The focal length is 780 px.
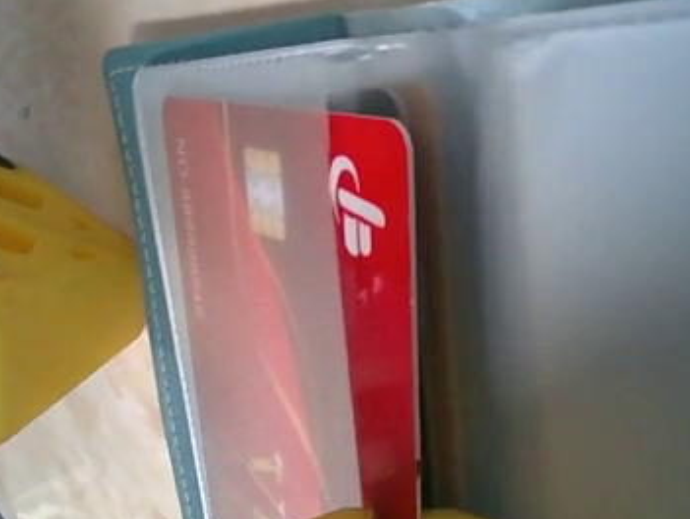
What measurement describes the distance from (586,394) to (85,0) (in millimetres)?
114

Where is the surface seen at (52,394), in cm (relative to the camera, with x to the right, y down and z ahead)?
(-5.1, 2.4, 13.9)

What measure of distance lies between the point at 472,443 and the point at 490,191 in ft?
0.11

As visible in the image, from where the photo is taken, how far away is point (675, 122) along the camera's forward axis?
0.07 m

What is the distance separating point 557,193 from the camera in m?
0.08

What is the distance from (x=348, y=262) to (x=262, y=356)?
0.03 meters

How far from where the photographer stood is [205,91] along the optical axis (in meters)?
0.11

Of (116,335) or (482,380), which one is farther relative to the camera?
(116,335)

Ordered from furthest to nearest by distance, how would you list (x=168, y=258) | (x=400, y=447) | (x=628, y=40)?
(x=168, y=258) > (x=400, y=447) > (x=628, y=40)

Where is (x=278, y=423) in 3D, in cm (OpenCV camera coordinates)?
(-1.0, 2.5, 11.7)

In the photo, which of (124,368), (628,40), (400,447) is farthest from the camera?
(124,368)

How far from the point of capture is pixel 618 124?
0.07 m

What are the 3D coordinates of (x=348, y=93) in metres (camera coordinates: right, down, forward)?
(0.001, -0.020, 0.092)

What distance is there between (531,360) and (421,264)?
0.02 metres

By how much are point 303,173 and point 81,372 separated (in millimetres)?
72

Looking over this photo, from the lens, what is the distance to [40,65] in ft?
0.55

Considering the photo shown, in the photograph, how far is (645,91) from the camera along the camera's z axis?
6.8 centimetres

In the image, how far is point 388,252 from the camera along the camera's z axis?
83 millimetres

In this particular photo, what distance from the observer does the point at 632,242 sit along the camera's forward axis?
0.240 ft

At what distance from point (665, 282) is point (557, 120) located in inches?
0.75

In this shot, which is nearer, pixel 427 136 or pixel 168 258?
pixel 427 136

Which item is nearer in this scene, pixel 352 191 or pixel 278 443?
pixel 352 191

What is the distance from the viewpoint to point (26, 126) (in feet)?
0.59
